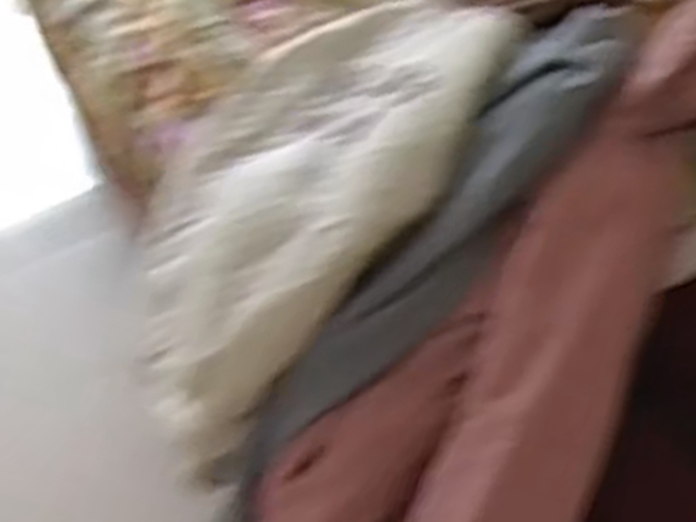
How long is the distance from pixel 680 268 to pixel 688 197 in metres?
0.08

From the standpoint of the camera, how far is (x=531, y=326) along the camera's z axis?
1.10m

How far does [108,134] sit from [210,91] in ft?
0.84

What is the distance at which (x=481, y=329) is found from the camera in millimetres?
1126

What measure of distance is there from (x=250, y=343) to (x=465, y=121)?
33.7 centimetres

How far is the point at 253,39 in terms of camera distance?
159.4 cm

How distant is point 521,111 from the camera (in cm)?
123.8

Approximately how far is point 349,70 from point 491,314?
45.2 cm

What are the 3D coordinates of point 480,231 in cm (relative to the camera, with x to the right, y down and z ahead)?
(13.7, -3.1, 117.7)

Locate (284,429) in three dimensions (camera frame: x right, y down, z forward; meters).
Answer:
(-0.065, 0.175, 1.186)

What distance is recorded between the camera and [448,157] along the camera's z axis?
48.63 inches

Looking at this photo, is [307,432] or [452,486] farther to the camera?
[307,432]

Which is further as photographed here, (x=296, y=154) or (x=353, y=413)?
(x=296, y=154)

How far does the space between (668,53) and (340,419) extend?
1.909 feet

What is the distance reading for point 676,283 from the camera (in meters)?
1.28

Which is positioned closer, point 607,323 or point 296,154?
point 607,323

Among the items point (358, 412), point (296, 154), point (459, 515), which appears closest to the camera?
point (459, 515)

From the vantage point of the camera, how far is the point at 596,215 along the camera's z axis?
1.14 metres

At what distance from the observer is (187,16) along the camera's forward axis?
1.71m

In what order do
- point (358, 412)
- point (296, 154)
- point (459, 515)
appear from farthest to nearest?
point (296, 154) → point (358, 412) → point (459, 515)

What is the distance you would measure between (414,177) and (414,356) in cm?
20.9

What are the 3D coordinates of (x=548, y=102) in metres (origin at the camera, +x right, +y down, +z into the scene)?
(0.219, -0.173, 1.237)

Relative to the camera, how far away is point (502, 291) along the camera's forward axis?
113.6 centimetres
